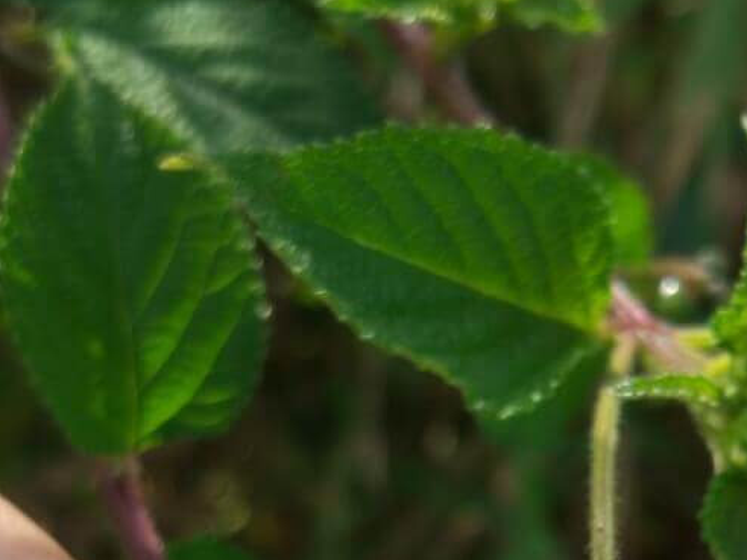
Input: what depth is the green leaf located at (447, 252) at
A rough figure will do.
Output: approx. 8 inches
